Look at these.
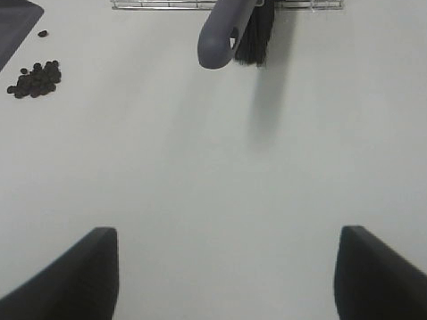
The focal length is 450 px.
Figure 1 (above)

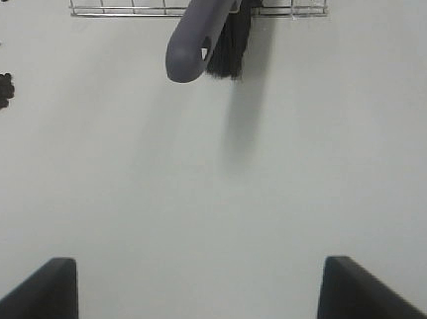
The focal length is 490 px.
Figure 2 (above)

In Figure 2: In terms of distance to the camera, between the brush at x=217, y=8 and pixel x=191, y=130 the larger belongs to pixel x=191, y=130.
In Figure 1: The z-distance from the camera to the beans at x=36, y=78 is 51.5 cm.
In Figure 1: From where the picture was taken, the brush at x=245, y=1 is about 35.9 cm away.
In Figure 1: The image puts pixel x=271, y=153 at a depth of 41.9 cm.
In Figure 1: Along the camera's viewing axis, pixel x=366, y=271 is 9.9 cm out.
